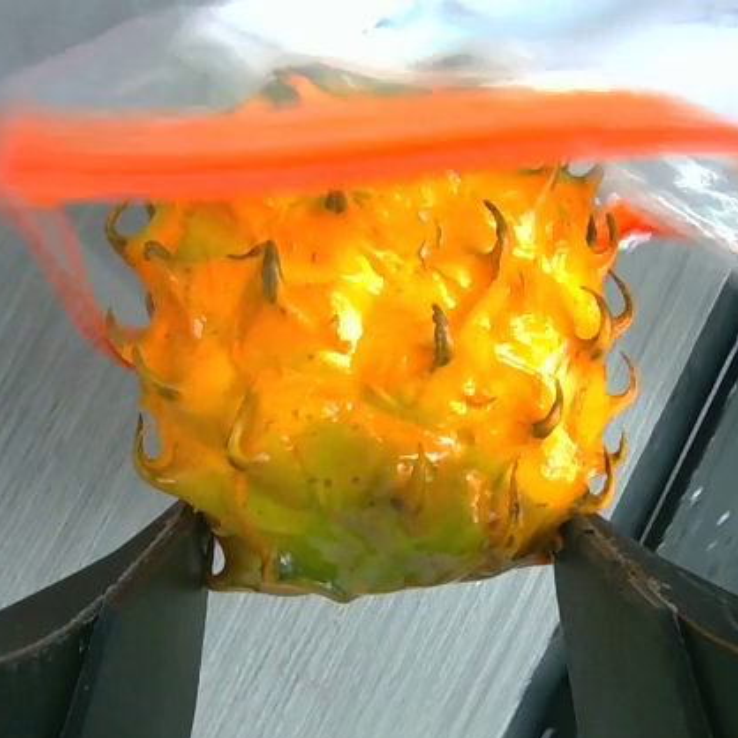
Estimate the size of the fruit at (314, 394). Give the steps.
Real size ≈ 7.8 cm
Endpoints: (147, 412), (604, 365)
Size in the image = √((604 − 147)² + (412 − 365)²) = 459 px
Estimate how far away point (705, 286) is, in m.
0.37
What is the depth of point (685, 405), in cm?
39.2
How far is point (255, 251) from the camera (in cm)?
10.5
